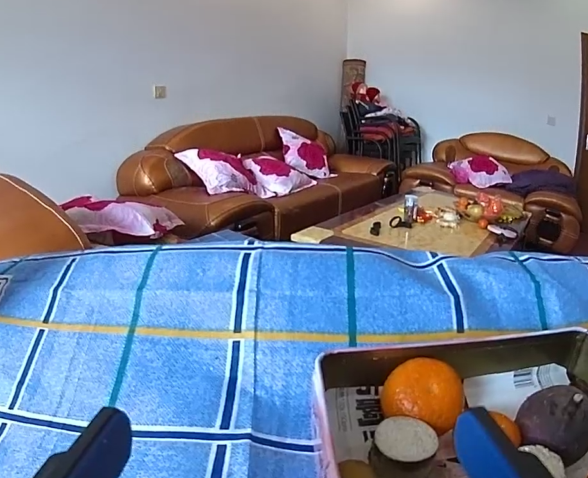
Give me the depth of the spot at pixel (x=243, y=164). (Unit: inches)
roughly 95.5 inches
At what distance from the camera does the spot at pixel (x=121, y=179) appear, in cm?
roughly 229.0 centimeters
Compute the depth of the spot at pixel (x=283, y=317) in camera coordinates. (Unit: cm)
roughly 26.5 centimeters
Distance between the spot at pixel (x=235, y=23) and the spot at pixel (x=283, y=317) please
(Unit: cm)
roughly 320.5 centimeters
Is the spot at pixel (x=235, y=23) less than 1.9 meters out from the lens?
nope
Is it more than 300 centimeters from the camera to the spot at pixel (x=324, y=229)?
nope
